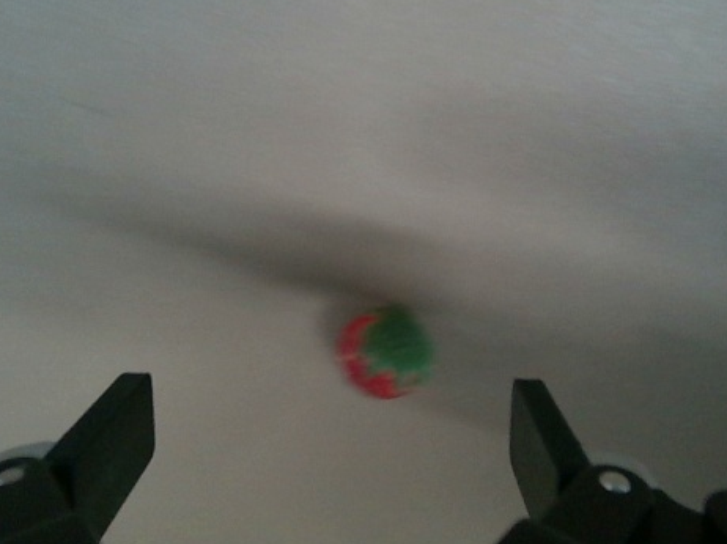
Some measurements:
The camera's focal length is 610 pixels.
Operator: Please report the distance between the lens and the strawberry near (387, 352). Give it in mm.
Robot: 206 millimetres
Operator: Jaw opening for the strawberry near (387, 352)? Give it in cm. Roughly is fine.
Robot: 3 centimetres
